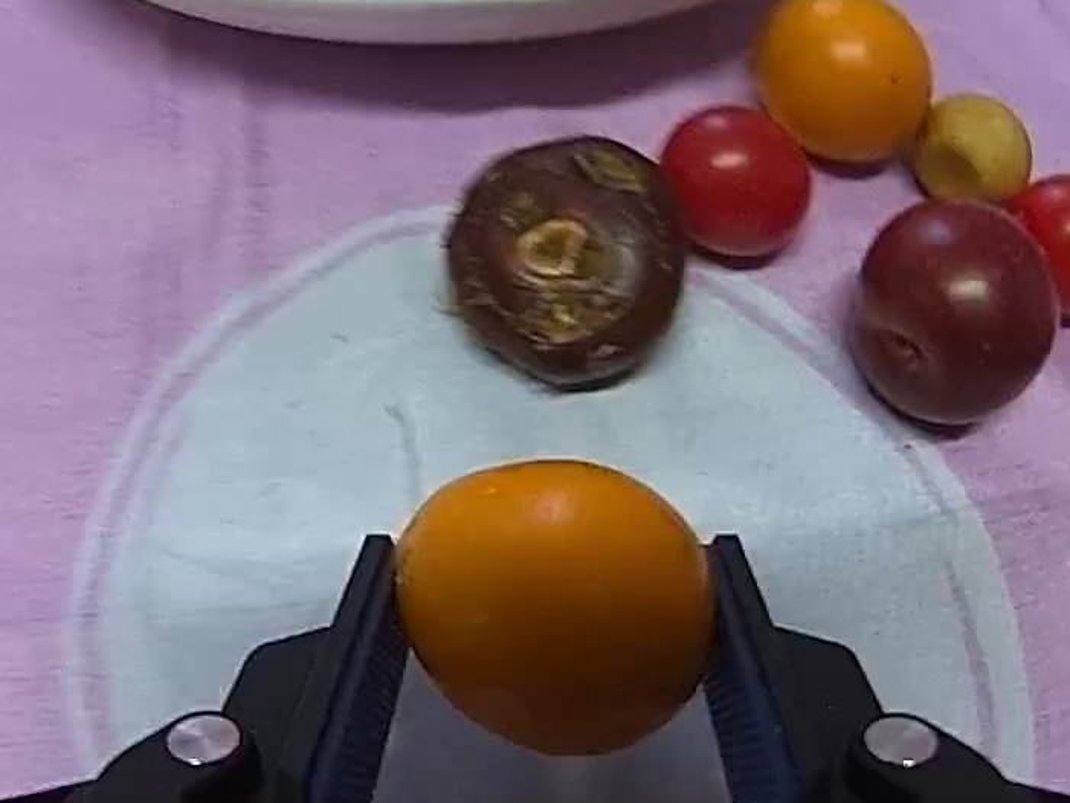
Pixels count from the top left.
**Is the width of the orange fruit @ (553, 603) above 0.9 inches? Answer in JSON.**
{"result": true}

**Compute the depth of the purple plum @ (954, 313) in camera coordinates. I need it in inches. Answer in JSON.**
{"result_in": 5.6}

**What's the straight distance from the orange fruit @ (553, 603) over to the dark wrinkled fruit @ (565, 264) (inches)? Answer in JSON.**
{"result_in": 2.6}

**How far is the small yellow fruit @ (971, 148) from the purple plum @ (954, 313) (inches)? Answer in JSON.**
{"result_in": 2.0}

